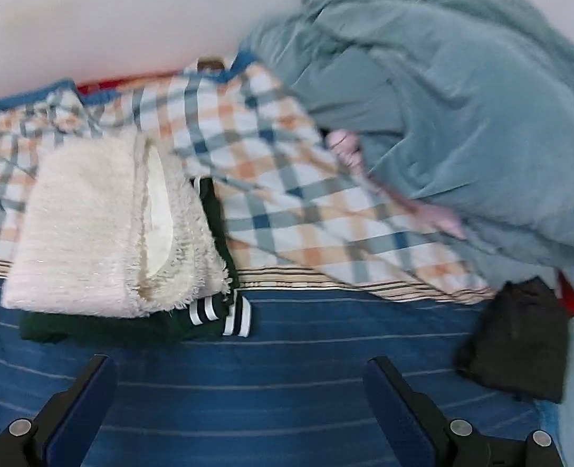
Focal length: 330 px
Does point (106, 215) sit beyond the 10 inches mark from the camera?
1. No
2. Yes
2
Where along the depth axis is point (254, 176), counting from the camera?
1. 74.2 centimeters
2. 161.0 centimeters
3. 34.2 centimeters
1
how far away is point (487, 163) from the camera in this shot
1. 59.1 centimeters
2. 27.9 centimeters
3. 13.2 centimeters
1
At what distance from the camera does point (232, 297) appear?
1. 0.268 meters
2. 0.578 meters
2
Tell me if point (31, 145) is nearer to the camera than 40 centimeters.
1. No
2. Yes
1
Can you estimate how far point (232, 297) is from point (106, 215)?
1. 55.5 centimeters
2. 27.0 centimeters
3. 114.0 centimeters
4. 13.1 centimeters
2
